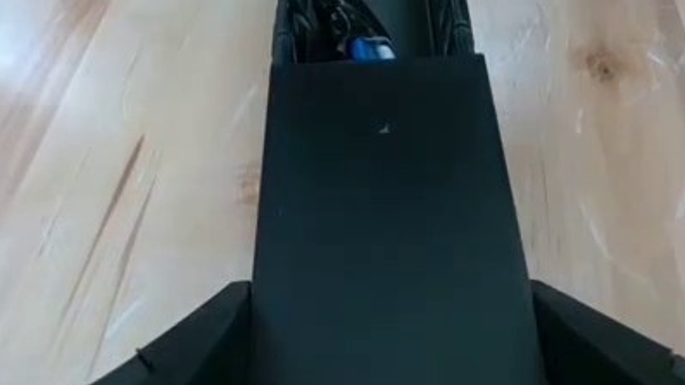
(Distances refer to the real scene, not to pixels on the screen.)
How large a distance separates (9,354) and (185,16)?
136mm

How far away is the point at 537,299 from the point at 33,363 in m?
0.127

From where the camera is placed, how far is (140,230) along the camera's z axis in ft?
0.548

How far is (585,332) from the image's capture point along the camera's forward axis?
0.271ft

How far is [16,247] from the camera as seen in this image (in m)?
0.164

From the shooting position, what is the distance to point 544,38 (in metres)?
0.204

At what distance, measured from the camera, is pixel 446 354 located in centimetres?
8.8

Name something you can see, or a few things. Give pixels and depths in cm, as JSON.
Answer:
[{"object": "flat black strip", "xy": [385, 258], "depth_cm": 10.2}]

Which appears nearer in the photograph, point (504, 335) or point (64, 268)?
point (504, 335)

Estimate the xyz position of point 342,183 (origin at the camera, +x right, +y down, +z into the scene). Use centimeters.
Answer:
(0.0, -0.2, 11.4)

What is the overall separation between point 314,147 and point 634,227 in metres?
0.100

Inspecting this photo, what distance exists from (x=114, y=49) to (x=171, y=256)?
9.4 cm

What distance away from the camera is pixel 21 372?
143mm

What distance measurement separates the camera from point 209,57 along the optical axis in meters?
0.207

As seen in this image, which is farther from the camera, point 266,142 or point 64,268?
point 64,268

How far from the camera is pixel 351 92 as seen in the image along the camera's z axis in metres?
0.129

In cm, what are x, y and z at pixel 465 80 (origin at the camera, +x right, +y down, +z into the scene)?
(2.8, -2.5, 12.9)

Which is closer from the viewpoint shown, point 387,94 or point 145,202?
point 387,94
